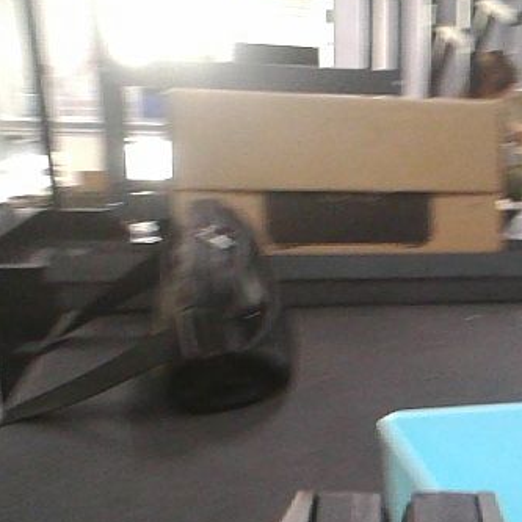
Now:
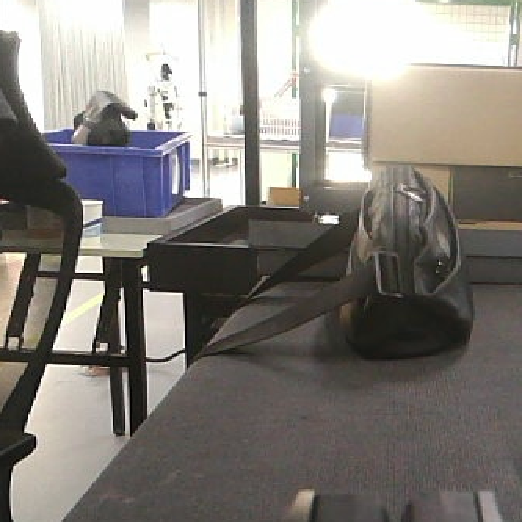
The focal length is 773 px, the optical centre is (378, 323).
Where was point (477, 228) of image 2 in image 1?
[294, 252]
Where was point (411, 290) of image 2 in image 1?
[222, 348]
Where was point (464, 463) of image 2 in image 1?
out of view
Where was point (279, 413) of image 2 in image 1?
[92, 497]
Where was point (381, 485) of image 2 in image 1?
out of view
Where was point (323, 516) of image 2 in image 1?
on the gripper
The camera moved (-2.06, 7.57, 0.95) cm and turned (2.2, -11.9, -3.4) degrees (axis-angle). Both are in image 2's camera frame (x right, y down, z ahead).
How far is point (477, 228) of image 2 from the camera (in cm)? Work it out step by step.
Match in image 1: (294, 252)
Lens distortion: small
Without the rotation = (294, 252) rotated by (-2.2, 11.9, 3.4) degrees = (459, 282)
Shift in y = 282 - 228 = 54 px
Pixels from centre = 282 - 323 = -41 px
Depth = (focal length * move down - pixels from centre * move ahead) / shift = (773 * 7.57 - (-41) * 0.95) / 54 = (5851.61 - (-38.95)) / 54 = 5890.56 / 54 = 109.1 cm
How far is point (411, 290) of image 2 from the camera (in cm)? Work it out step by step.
Match in image 1: (222, 348)
Lens distortion: small
Without the rotation = (222, 348) rotated by (-2.2, 11.9, 3.4) degrees = (382, 373)
Shift in y = 373 - 290 = 83 px
Pixels from centre = 373 - 323 = 50 px
Depth = (focal length * move down - pixels from centre * move ahead) / shift = (773 * 7.57 - 50 * 0.95) / 83 = (5851.61 - 47.5) / 83 = 5804.11 / 83 = 69.9 cm
